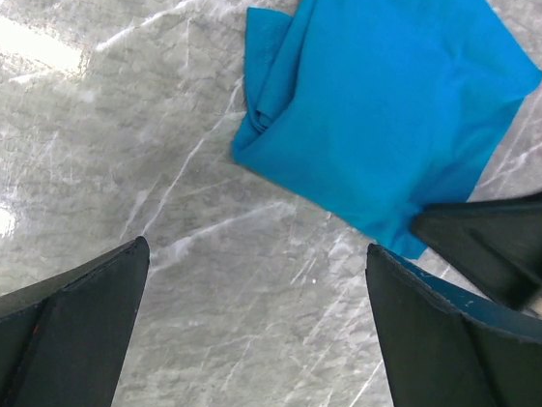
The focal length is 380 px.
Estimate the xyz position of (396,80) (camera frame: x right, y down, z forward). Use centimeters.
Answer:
(9.3, -9.1, 28.0)

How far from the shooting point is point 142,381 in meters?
0.270

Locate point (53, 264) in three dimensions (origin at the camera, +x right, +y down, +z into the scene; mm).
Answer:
(-130, 37, 225)

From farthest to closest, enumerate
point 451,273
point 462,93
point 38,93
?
point 451,273 → point 462,93 → point 38,93

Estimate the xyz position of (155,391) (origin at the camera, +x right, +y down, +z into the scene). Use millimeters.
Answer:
(-86, 138, 276)

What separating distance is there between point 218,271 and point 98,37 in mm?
167

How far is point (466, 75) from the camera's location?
30.0cm

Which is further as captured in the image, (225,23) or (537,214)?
(225,23)

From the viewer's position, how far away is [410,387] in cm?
10.1

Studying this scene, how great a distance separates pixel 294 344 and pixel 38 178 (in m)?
0.235

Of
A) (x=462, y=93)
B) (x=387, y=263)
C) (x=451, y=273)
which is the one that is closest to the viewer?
(x=387, y=263)

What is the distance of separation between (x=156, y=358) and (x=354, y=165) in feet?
0.652

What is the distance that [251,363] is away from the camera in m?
0.311

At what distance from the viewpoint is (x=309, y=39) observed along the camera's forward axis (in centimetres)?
25.3

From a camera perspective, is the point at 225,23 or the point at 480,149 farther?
the point at 480,149

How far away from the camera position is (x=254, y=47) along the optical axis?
24.5 cm

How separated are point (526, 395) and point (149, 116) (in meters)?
0.222

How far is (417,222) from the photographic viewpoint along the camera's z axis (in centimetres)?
23.5

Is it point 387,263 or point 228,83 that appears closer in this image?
point 387,263

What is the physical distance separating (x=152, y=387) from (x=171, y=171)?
16.0 cm

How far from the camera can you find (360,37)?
0.267 metres

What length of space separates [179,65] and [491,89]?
0.809ft

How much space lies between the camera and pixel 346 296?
34.2 centimetres
